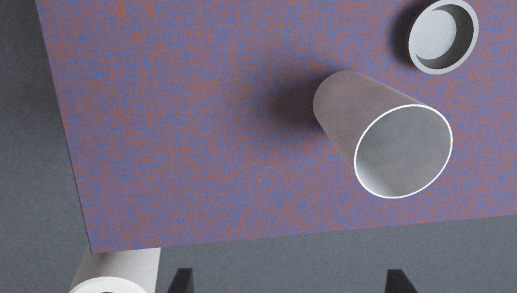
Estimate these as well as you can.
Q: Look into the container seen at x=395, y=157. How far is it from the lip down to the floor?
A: 0.114 m
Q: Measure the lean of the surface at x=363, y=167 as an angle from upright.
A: 2 degrees
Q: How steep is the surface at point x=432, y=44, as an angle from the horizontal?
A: 0 degrees
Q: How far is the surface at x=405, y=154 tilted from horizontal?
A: 88 degrees
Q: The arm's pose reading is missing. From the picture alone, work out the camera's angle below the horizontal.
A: 65 degrees
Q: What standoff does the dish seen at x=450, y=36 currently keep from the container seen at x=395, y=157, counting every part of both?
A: 0.035 m
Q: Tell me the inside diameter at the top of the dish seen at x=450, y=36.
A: 0.055 m
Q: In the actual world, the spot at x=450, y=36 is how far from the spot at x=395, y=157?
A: 0.132 m
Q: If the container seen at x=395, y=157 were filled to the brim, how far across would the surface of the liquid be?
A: 0.068 m
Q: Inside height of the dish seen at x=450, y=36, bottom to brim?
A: 0.016 m
